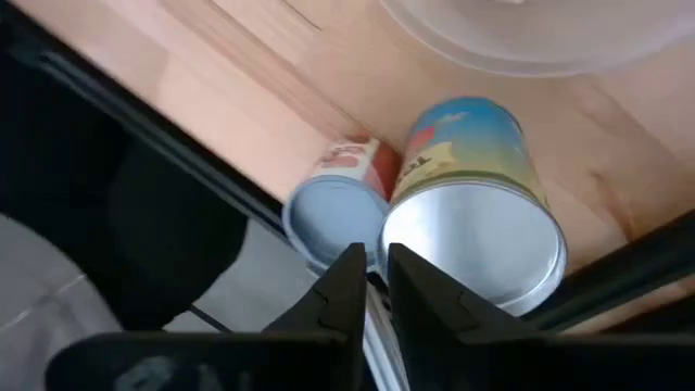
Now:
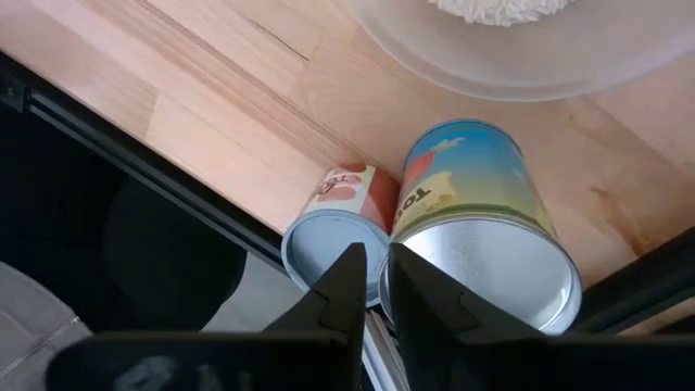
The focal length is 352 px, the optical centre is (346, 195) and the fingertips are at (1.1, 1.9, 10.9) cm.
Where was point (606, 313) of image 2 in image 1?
[592, 293]
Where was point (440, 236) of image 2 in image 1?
[436, 201]
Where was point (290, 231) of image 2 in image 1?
[293, 196]
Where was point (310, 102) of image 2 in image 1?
[319, 71]
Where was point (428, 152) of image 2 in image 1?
[431, 125]
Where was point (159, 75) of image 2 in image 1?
[170, 36]
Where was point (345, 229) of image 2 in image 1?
[346, 196]
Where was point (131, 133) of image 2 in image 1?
[138, 92]
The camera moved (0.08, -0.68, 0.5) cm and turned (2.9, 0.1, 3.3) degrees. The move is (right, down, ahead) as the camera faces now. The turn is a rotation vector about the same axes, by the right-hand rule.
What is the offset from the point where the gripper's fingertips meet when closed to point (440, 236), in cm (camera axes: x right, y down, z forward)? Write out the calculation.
In image 1: (436, 201)
Lens distortion: small
Without the rotation = (436, 201) rotated by (-2.9, -0.1, -3.3) degrees = (436, 214)
Shift in y = 214 - 236 = -22 px
Pixels from centre = 214 - 195 = 19 px
Depth = (focal length × move down - pixels from centre × move ahead) / shift = (352 × (-0.68) - 19 × 0.5) / (-22) = (-239.36 - 9.5) / (-22) = -248.86 / (-22) = 11.3 cm
Right of the camera = (x - centre x) × depth / focal length = (440 - 346) × 11.3 / 352 = 3.0 cm
Down from the camera = (y - centre y) × depth / focal length = (236 - 195) × 11.3 / 352 = 1.3 cm
Offset = (right, down, depth) - fingertips = (3.0, 1.3, 11.3) - (1.1, 1.9, 10.9) = (1.9, -0.6, 0.4) cm
Would closing now pinch that exact spot? maybe
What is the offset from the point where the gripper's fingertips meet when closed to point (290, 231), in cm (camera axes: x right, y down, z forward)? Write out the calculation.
In image 1: (293, 196)
Lens distortion: small
Without the rotation = (293, 196) rotated by (-2.9, -0.1, -3.3) degrees = (293, 217)
Shift in y = 217 - 231 = -14 px
Pixels from centre = 217 - 195 = 22 px
Depth = (focal length × move down - pixels from centre × move ahead) / shift = (352 × (-0.68) - 22 × 0.5) / (-14) = (-239.36 - 11) / (-14) = -250.36 / (-14) = 17.9 cm
Right of the camera = (x - centre x) × depth / focal length = (290 - 346) × 17.9 / 352 = -2.8 cm
Down from the camera = (y - centre y) × depth / focal length = (231 - 195) × 17.9 / 352 = 1.8 cm
Offset = (right, down, depth) - fingertips = (-2.8, 1.8, 17.9) - (1.1, 1.9, 10.9) = (-3.9, -0.1, 7.0) cm
Would closing now pinch that exact spot? no
